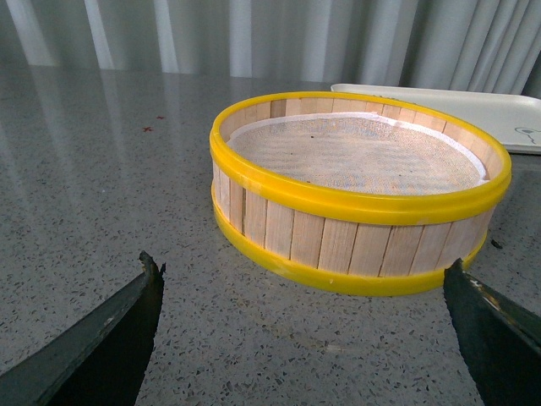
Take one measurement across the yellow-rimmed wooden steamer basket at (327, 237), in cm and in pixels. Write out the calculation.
Physical size ≈ 17.7 cm
Edge pixels: (213, 180), (494, 207)
Apparent size = sqrt((494 - 213)^2 + (207 - 180)^2) = 282 px
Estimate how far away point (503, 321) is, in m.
0.08
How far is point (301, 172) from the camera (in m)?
0.28
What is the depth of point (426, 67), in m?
0.70
